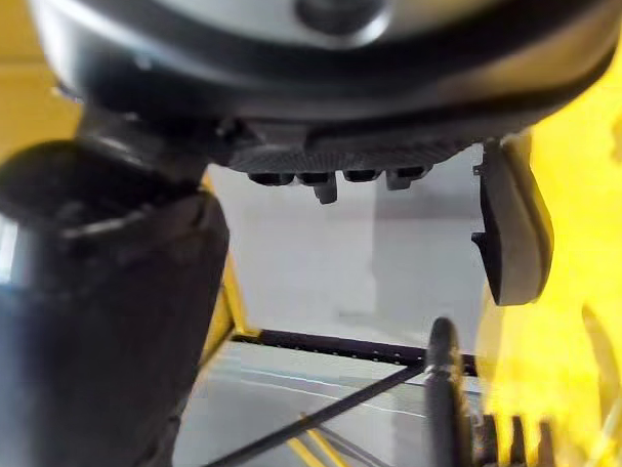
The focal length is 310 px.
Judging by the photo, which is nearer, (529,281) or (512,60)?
(512,60)

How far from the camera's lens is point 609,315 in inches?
7.05

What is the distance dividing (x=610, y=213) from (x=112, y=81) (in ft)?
0.843

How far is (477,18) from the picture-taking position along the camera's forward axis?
0.148ft

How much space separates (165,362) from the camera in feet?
0.200

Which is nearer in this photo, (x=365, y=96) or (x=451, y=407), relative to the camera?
(x=365, y=96)

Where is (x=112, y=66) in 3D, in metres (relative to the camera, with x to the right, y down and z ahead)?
(-0.031, -0.026, 0.049)

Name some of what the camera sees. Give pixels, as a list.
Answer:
- housing (512, 236)

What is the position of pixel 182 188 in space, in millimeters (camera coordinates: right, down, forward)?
(-25, -9, 60)

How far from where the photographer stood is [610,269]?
184mm

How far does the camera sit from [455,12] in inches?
1.77

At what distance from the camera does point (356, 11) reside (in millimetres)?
46

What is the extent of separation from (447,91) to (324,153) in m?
0.026

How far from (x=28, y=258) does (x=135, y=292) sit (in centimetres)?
1.5

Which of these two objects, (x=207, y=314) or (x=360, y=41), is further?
(x=207, y=314)

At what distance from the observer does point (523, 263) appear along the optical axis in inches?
11.16

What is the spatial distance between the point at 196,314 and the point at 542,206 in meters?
0.326

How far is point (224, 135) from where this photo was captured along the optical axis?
0.059 m
